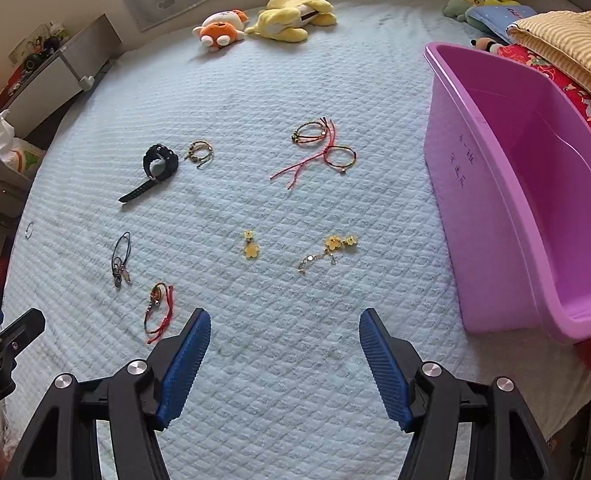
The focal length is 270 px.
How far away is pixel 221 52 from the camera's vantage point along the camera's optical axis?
626 mm

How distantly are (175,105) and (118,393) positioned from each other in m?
0.639

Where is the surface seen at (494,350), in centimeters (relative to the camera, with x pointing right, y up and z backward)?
(25.4, -13.6, -25.4)

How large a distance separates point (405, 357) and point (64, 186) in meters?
0.775

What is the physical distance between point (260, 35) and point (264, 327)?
0.800 m

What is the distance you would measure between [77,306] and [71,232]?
0.179m

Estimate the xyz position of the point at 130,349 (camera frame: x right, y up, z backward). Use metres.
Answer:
(-0.237, -0.157, -0.315)

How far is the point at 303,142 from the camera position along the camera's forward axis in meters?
0.418

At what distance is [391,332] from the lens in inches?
11.39

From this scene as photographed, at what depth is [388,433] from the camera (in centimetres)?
23.7

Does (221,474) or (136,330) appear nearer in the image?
(221,474)

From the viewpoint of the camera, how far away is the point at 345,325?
0.302m

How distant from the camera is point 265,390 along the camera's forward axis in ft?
0.914

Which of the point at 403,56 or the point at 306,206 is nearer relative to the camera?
the point at 306,206

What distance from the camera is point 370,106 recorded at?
0.449m

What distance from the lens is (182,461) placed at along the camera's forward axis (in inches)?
9.45

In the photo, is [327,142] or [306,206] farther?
[327,142]
